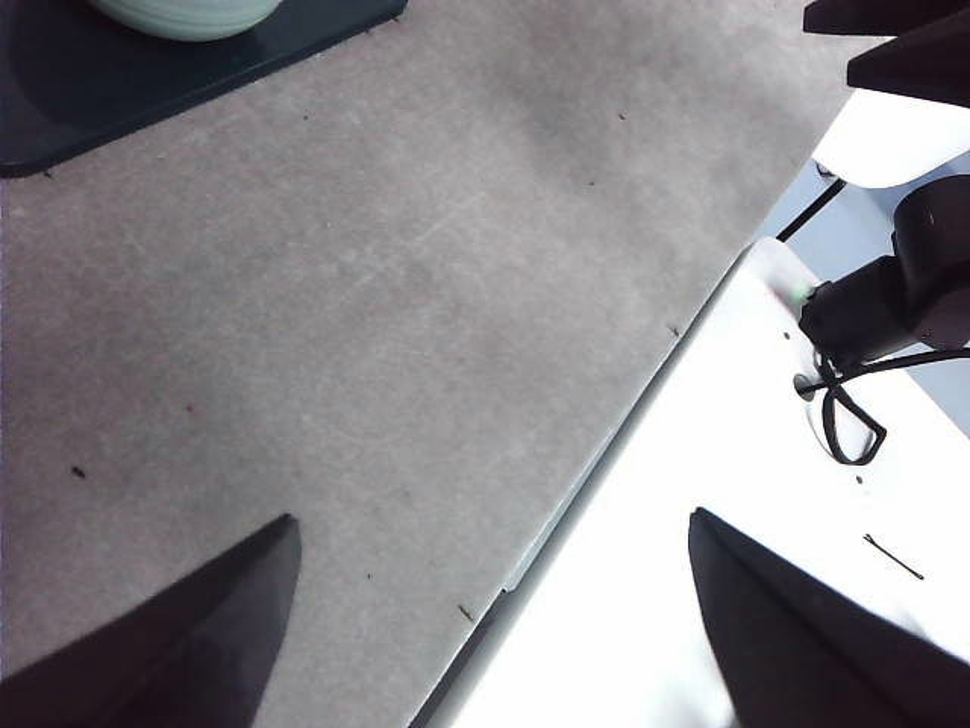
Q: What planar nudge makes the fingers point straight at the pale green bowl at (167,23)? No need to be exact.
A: Left by 14 cm, up by 10 cm
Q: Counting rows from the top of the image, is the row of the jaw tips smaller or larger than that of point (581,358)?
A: Larger
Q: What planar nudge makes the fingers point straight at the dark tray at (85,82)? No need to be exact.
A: Left by 17 cm, up by 8 cm
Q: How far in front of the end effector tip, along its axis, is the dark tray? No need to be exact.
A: 21 cm
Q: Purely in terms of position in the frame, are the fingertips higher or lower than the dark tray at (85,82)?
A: Lower
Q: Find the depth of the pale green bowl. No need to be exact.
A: 29 cm
